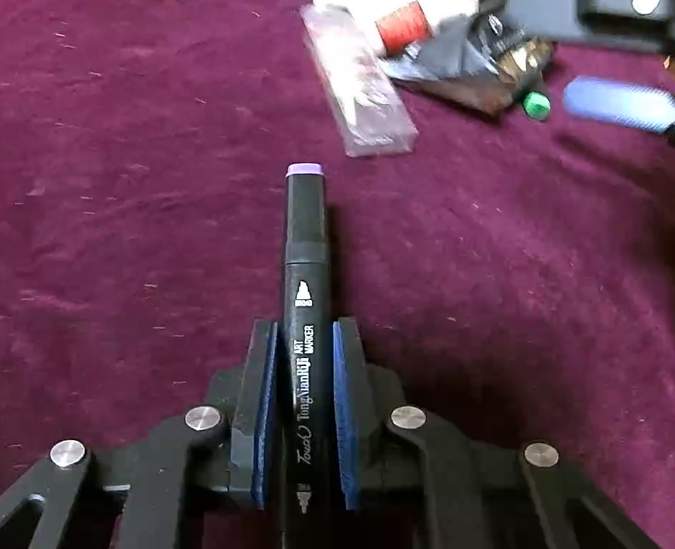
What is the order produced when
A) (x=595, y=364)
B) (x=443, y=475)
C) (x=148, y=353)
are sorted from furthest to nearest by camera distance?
(x=595, y=364), (x=148, y=353), (x=443, y=475)

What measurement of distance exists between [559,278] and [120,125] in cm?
21.3

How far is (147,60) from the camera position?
0.646ft

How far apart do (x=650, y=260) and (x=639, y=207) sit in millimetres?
36

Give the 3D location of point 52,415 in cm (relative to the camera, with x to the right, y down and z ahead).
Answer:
(-9.4, 5.1, 12.1)

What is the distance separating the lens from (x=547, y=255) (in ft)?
0.61

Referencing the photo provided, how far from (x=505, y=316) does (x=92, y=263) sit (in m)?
0.16

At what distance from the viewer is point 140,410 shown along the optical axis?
12.9 cm

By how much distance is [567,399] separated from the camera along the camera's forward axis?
0.519ft

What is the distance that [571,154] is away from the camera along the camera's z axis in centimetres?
22.2

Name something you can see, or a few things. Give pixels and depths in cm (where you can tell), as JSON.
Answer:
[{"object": "maroon tablecloth", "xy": [126, 140], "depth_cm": 17.3}, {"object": "clear packet", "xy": [363, 90]}]

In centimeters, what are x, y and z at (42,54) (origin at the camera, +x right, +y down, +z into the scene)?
(-16.9, -12.3, 18.8)

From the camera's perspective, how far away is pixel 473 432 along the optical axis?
0.482ft

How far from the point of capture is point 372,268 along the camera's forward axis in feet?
0.55

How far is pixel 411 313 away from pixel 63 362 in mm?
127

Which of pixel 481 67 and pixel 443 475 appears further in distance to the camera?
pixel 481 67

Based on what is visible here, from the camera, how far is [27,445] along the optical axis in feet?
0.37
